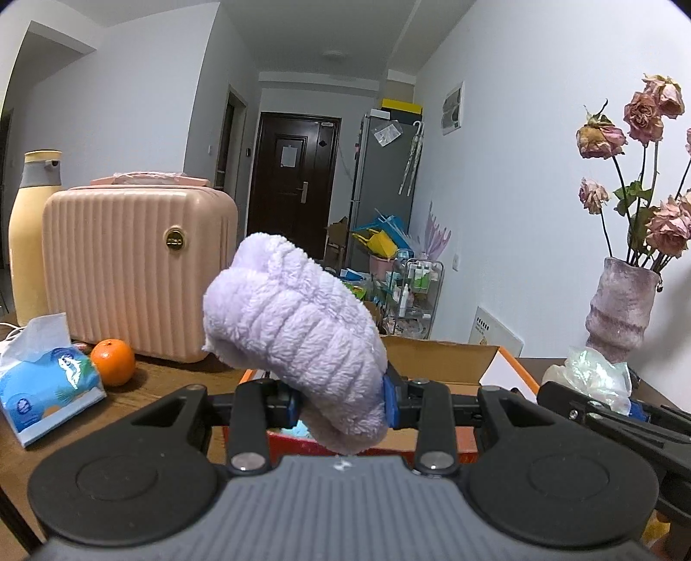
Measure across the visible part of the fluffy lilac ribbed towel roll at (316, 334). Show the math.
True size ≈ 4.0 cm
Opposite edges: (280, 379), (350, 293)
Size in pixels = √((350 − 280)² + (379 − 293)²) = 111 px
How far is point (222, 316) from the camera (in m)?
0.100
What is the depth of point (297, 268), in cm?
11.1
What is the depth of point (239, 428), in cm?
7.3
